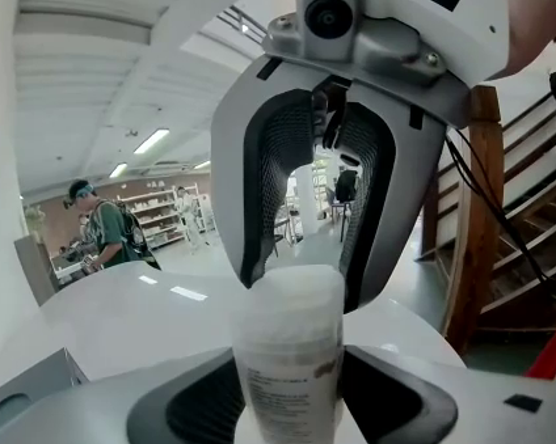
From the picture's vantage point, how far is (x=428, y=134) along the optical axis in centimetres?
8.7

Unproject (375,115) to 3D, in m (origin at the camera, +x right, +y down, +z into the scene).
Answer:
(0.050, -0.058, 0.093)

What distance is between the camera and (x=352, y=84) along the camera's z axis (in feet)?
0.312

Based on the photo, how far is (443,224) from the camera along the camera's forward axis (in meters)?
1.763

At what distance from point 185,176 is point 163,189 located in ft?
2.116

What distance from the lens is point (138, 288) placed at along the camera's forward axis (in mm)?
470

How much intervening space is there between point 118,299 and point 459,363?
674mm

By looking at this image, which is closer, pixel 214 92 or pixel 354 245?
pixel 354 245

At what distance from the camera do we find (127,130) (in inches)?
118.17

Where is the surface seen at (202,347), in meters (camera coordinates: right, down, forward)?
(-0.105, 0.165, 0.225)

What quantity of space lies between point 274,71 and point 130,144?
482.6 cm

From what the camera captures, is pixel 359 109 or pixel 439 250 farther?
pixel 439 250

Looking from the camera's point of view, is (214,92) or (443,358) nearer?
(443,358)

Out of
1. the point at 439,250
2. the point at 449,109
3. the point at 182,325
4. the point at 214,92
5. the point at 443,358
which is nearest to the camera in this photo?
the point at 449,109

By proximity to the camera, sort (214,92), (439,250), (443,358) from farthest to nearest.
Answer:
(214,92) → (439,250) → (443,358)

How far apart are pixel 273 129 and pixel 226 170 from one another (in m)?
0.036

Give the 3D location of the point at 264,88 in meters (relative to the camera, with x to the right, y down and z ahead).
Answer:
(-0.009, -0.076, 0.104)

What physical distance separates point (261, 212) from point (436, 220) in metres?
2.517

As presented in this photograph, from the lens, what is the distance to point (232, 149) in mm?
104

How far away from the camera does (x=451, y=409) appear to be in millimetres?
21

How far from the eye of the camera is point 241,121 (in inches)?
4.14

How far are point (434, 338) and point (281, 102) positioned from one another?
10.77 inches

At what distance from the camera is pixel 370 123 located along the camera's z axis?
0.095 metres
